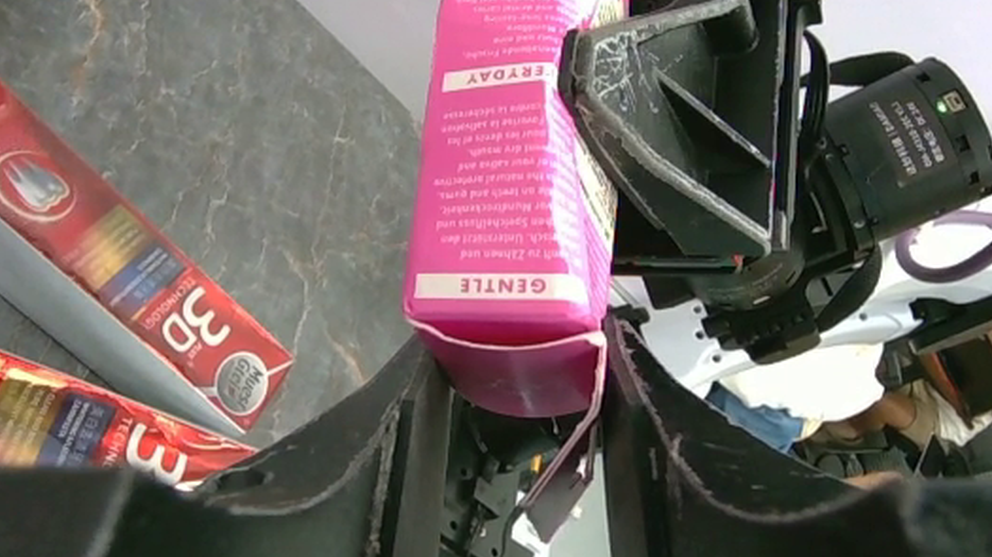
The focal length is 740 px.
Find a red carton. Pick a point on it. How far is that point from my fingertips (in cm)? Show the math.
Where the fingertips would meet: at (526, 338), depth ≈ 14.9 cm
Red carton: at (14, 204), depth ≈ 31.7 cm
Ahead = object depth − fingertip depth = 31.7 − 14.9 = 16.8 cm
Right of the fingertips ≈ -22.4 cm
Down from the fingertips ≈ -3.6 cm
Straight-line distance = √(ahead² + right² + down²) = √(16.8² + (-22.4)² + (-3.6)²) = 28.2 cm
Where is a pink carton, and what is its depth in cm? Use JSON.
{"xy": [509, 272], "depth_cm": 10.7}
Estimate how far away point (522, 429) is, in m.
0.509
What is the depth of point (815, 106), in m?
0.259
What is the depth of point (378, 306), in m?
0.532
